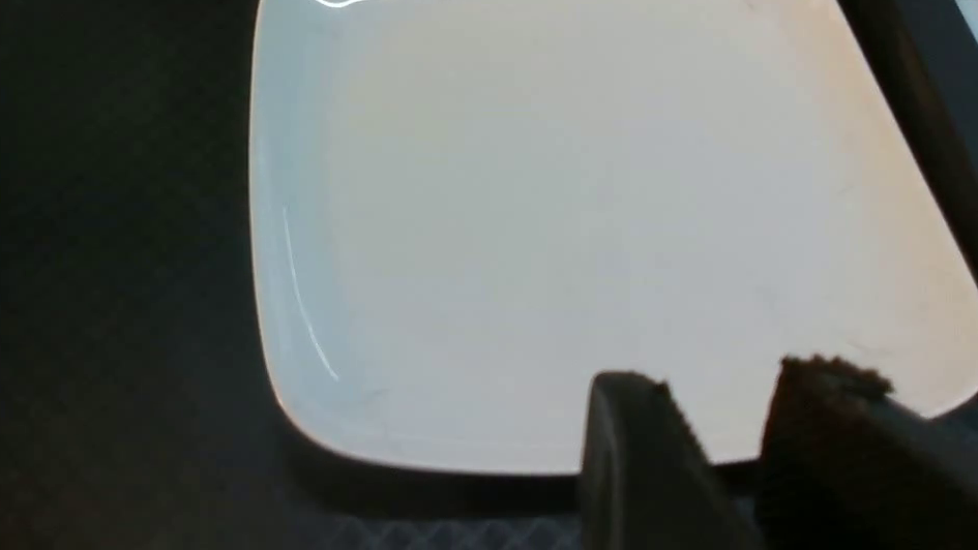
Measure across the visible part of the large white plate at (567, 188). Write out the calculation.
Physical size ≈ 25.8 cm
Opposite edges: (251, 228), (919, 169)
Size in pixels = sqrt((919 - 251)^2 + (228 - 169)^2) = 671 px
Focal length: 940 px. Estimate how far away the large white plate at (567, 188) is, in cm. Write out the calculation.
Distance from the camera = focal length * physical size / size in pixels = 940 * 25.8 / 671 = 36.1 cm
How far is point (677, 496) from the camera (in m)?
0.086
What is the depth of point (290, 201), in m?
0.375
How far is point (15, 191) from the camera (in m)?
0.383
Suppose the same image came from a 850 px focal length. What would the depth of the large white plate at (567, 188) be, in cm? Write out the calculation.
Distance from the camera = focal length * physical size / size in pixels = 850 * 25.8 / 671 = 32.7 cm
